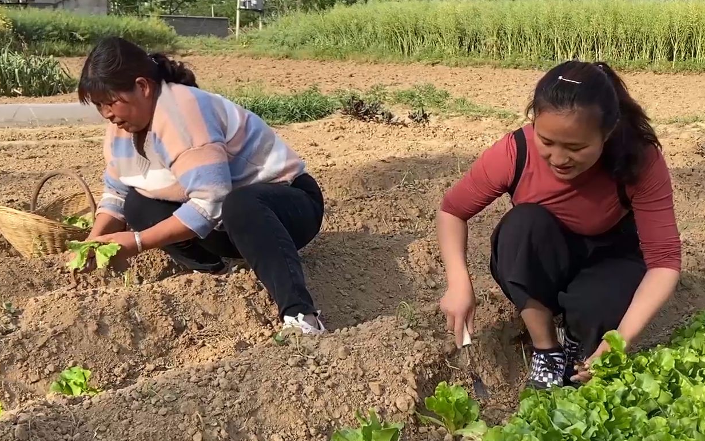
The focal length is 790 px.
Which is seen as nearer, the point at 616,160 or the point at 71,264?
the point at 616,160

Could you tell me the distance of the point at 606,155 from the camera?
274 centimetres

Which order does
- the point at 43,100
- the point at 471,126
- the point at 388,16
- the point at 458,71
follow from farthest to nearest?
1. the point at 388,16
2. the point at 458,71
3. the point at 43,100
4. the point at 471,126

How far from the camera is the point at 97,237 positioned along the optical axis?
11.6 feet

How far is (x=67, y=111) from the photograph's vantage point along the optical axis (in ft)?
31.0

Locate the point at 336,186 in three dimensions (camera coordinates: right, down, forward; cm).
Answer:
(-11, -24, 567)

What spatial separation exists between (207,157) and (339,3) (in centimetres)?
2249

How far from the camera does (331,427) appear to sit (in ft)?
8.86

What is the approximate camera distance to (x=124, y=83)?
305cm

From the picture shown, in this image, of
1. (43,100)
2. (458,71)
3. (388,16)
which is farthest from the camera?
(388,16)

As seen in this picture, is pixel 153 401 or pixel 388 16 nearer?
pixel 153 401

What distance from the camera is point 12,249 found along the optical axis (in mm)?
4334

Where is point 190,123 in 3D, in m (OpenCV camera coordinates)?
(-0.65, -0.39, 3.17)

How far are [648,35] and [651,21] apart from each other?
0.28 meters

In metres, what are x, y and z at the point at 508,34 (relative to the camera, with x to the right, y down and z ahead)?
(3.36, -4.01, 17.32)

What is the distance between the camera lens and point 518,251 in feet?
9.86

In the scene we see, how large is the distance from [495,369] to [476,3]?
53.2ft

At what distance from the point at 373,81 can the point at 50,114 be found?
6435mm

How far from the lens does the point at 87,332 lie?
326 centimetres

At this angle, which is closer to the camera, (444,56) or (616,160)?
(616,160)

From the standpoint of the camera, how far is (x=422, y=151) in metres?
7.16

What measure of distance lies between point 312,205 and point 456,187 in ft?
2.83

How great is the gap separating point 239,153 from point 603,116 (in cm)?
157
